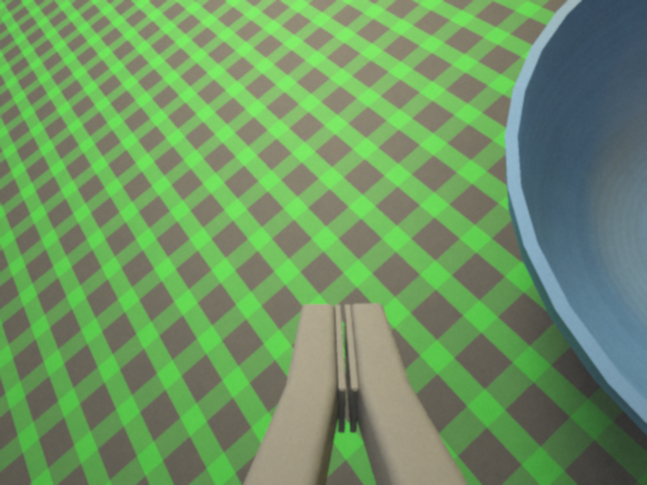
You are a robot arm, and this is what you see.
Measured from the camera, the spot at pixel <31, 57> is twenty-seven centimetres away.
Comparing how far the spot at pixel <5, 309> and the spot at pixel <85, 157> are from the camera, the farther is the spot at pixel <85, 157>.
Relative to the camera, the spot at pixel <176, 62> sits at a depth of twenty-three centimetres.
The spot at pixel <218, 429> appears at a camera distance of fourteen centimetres.
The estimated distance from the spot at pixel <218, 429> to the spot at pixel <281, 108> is fifteen centimetres.
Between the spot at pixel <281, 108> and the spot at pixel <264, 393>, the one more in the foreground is the spot at pixel <264, 393>.
